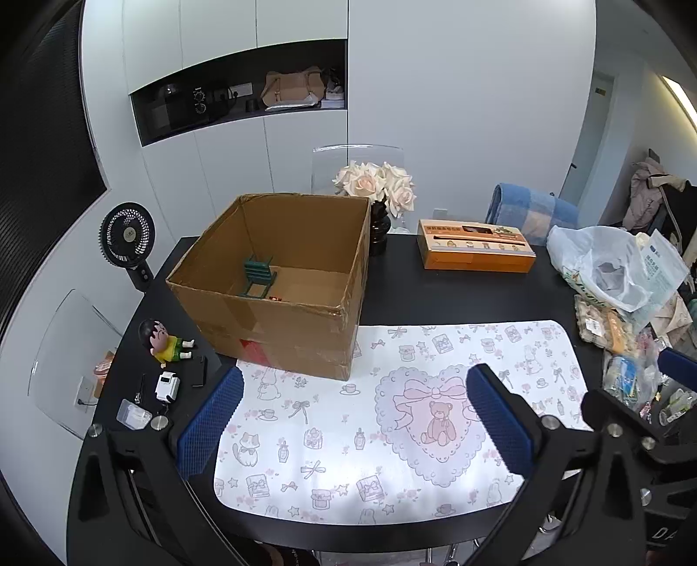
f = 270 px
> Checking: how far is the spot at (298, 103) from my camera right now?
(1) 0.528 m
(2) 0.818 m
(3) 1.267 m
(3) 1.267 m
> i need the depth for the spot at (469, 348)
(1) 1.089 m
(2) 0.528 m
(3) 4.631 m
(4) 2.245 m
(2) 0.528 m
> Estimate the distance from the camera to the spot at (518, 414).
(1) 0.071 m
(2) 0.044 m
(1) 0.071 m
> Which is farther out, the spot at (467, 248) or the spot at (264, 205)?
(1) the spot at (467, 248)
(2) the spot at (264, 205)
(1) the spot at (467, 248)
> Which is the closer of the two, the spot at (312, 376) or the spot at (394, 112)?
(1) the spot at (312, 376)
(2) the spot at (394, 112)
(1) the spot at (312, 376)
